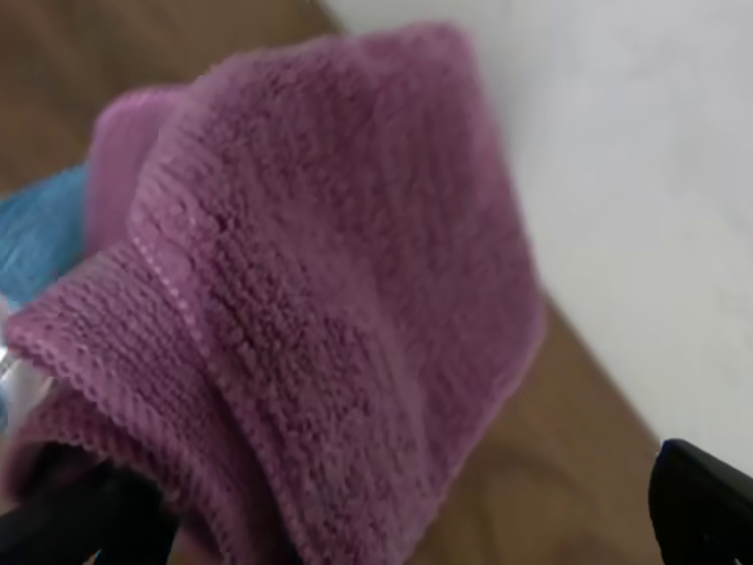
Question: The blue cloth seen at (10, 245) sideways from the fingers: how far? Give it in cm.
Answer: Maybe 10.7 cm to the left.

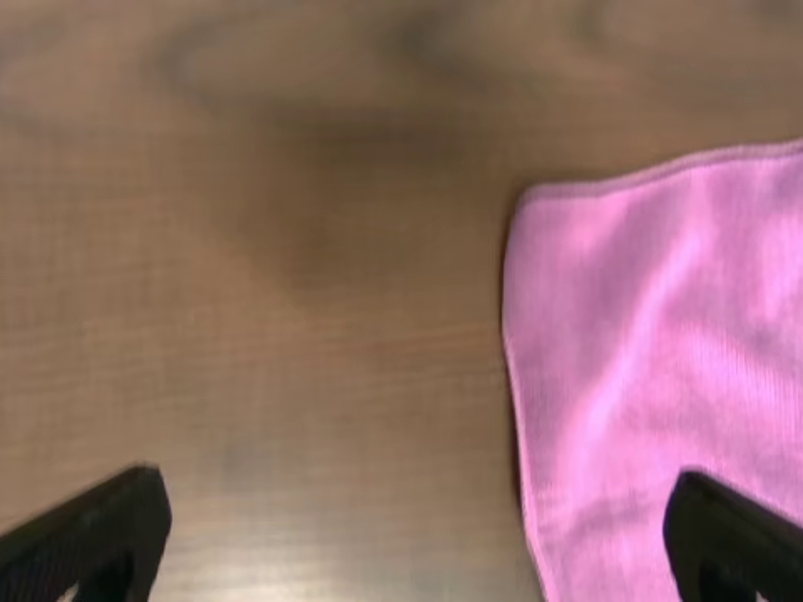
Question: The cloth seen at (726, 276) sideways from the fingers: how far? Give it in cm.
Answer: Maybe 15.1 cm to the right.

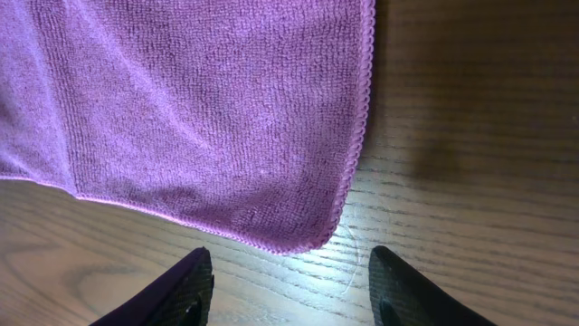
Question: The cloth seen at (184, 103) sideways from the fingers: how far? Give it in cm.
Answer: Maybe 4.5 cm to the left.

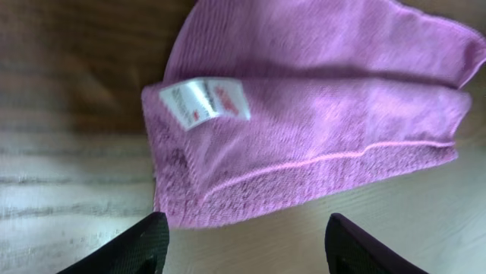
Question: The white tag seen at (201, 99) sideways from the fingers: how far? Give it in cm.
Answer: Maybe 1.9 cm to the left.

